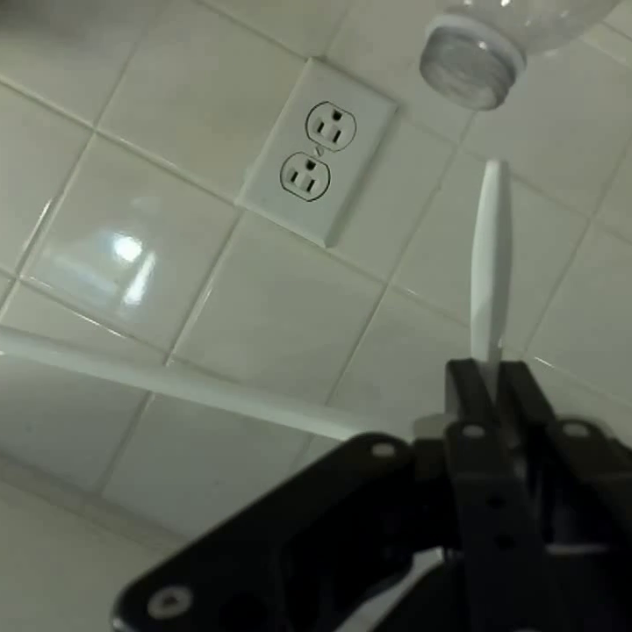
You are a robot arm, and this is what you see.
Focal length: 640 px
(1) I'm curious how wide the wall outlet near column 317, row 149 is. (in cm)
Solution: 7.2
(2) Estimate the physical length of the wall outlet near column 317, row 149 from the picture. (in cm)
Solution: 11.1
